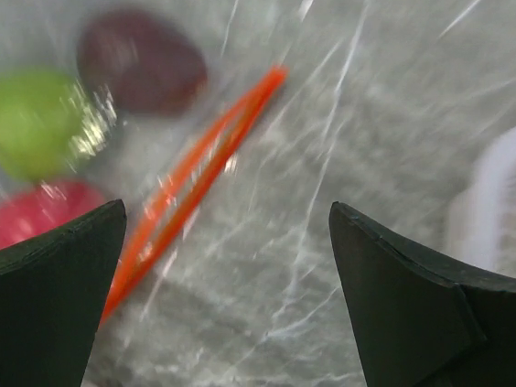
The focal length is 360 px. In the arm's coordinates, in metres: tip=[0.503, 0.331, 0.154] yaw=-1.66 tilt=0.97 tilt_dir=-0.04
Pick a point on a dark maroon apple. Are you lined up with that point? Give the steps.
Dark maroon apple: pixel (134, 55)
Spot straight below the gripper: (245, 205)
Error right in the image ≈ -0.090 m
Error up in the image ≈ 0.121 m
Image right, in the arm's axes = (cos(yaw), sin(yaw)) = (cos(-1.66), sin(-1.66)) = (-0.089, -0.996)
Image up, in the arm's axes = (-sin(yaw), cos(yaw)) = (0.996, -0.089)
Move = error right · image right + error up · image up = -0.090 · (-0.089, -0.996) + 0.121 · (0.996, -0.089) = (0.129, 0.079) m
New position = tip + move = (0.503, 0.331) + (0.129, 0.079) = (0.632, 0.410) m
Distance to move = √(0.129² + 0.079²) = 0.151 m
Lined up (within 0.02 m)? 0.151 ≥ 0.02, so no
